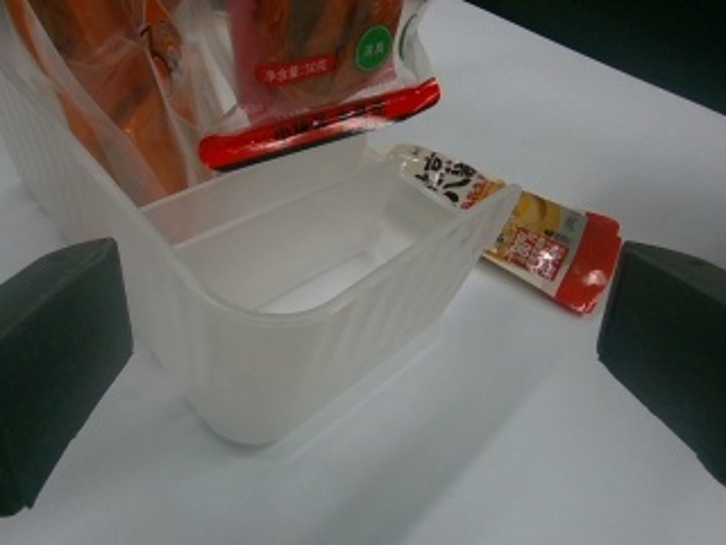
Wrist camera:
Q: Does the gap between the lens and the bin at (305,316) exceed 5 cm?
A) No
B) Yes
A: B
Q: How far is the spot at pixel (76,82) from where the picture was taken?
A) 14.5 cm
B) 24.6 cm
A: A
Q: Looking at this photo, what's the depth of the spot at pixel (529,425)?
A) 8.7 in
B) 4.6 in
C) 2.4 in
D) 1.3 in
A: A
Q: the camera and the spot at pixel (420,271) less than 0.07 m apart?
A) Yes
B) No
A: B
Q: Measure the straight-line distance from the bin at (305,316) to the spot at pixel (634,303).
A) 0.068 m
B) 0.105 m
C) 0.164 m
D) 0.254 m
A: A
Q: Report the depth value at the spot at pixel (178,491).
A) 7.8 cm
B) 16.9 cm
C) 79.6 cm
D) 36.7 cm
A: B
